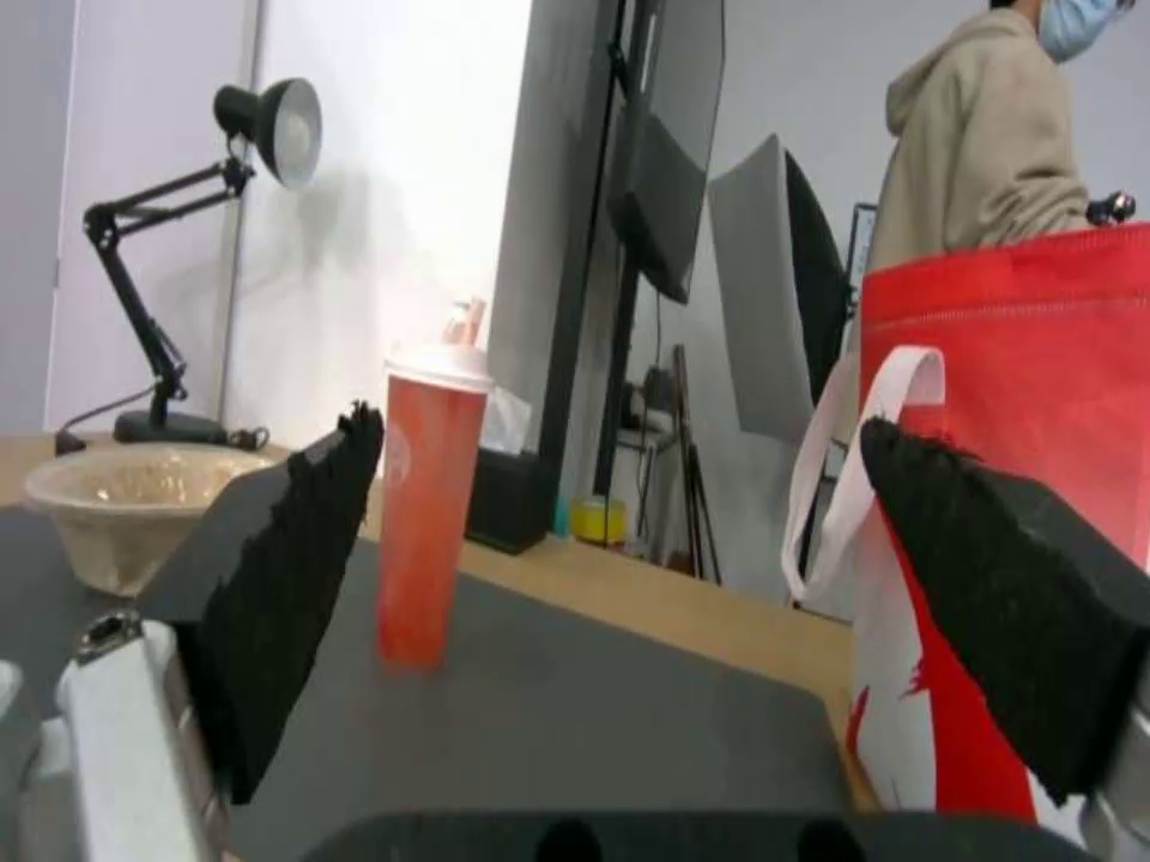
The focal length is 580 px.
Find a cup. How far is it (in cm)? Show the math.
Position in the image: (441, 384)
Endpoints: (383, 504), (467, 508)
Size in the image = √((467 − 383)² + (508 − 504)²) = 84 px
Actual size ≈ 6.4 cm
Depth = focal length × actual size ÷ size in the image = 580 × 6.4 ÷ 84 = 44.2 cm
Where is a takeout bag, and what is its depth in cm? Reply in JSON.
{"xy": [1008, 354], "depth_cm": 26.7}
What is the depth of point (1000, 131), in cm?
95.5
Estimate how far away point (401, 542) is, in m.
0.445
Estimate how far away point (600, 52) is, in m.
1.009
